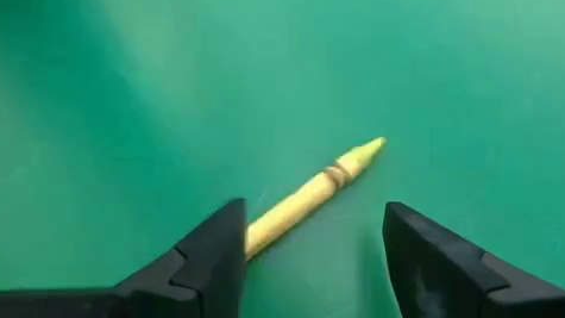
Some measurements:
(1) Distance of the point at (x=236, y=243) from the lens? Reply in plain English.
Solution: The camera's distance to the point at (x=236, y=243) comes out to 8.6 cm.
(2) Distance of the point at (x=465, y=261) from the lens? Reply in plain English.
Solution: The camera's distance to the point at (x=465, y=261) comes out to 6.9 cm.
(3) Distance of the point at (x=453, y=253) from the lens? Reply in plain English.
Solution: The camera's distance to the point at (x=453, y=253) comes out to 7.3 cm.
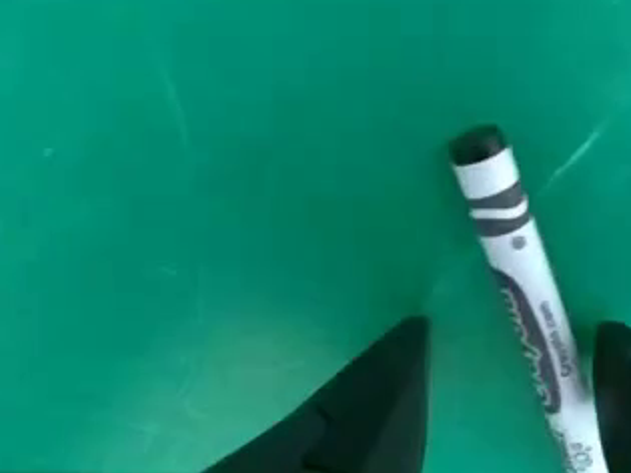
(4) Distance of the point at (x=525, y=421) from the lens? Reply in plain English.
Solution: The camera's distance to the point at (x=525, y=421) comes out to 10.8 cm.
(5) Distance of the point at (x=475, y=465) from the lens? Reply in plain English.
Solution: The camera's distance to the point at (x=475, y=465) comes out to 11.1 cm.
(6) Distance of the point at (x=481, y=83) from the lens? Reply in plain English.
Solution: The camera's distance to the point at (x=481, y=83) comes out to 9.0 cm.
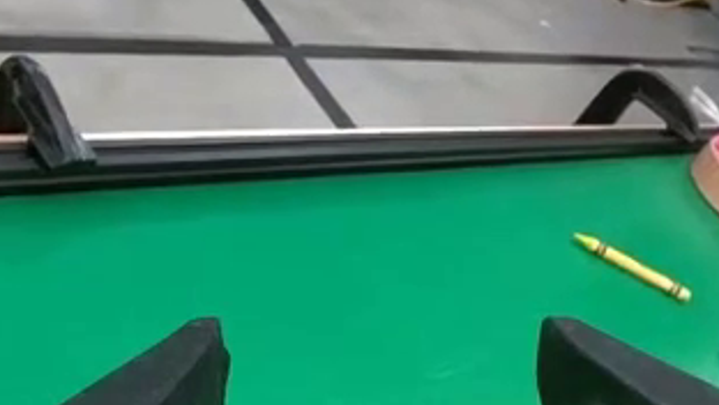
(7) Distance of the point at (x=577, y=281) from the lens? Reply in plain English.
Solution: The camera's distance to the point at (x=577, y=281) comes out to 45.0 cm.
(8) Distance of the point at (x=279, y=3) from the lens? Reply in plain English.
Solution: The camera's distance to the point at (x=279, y=3) comes out to 150.7 cm.
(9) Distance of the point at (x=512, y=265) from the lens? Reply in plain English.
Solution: The camera's distance to the point at (x=512, y=265) comes out to 43.2 cm.
